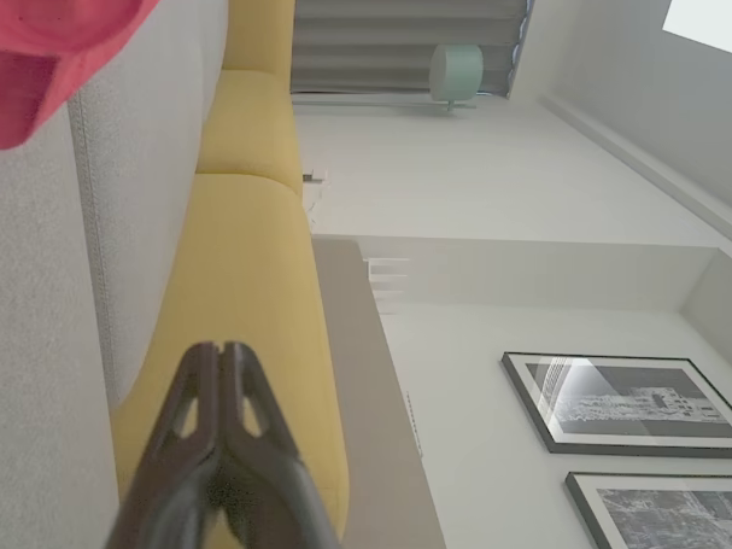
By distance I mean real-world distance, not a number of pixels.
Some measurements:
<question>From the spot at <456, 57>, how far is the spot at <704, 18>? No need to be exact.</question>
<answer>104 centimetres</answer>
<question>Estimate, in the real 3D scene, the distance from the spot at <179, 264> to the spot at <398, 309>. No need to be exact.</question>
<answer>121 centimetres</answer>
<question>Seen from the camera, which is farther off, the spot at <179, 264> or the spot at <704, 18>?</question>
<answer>the spot at <704, 18></answer>
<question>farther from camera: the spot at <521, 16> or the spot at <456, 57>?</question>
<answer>the spot at <521, 16></answer>
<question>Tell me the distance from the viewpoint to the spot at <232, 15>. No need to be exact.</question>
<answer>265 centimetres</answer>
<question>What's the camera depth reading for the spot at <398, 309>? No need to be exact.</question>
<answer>228 centimetres</answer>
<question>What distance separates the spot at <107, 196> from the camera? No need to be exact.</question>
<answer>60 centimetres</answer>
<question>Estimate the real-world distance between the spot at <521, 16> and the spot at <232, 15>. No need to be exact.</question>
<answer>190 centimetres</answer>
